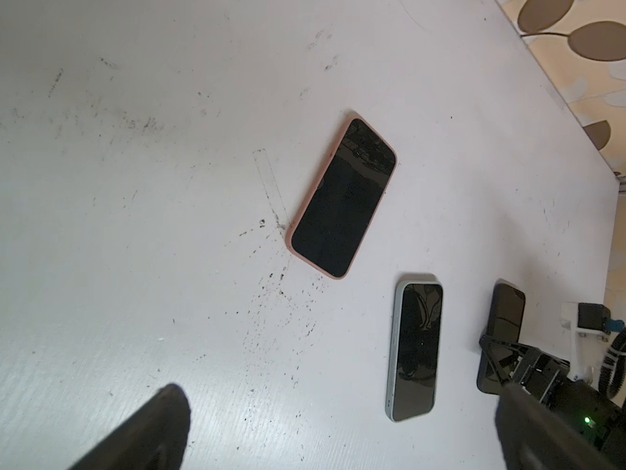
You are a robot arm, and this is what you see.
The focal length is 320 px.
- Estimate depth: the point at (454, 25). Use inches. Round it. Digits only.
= 16
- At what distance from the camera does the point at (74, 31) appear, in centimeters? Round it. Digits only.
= 23
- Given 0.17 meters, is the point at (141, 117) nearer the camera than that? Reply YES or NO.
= NO.
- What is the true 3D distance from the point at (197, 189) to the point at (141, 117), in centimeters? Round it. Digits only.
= 6
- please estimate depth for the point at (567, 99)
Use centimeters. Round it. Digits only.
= 59
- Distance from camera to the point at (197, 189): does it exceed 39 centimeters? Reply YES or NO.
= NO.
